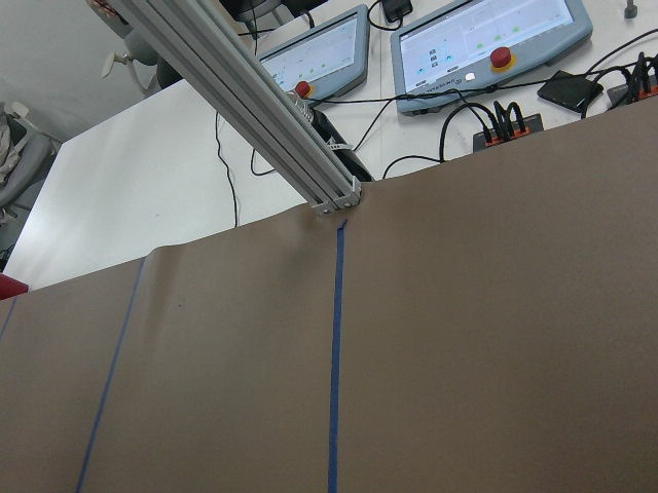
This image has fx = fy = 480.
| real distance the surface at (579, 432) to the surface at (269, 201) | 0.643 m |
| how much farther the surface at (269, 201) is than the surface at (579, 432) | 0.511 m |
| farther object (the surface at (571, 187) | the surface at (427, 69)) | The surface at (427, 69) |
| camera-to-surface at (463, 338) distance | 0.466 m |
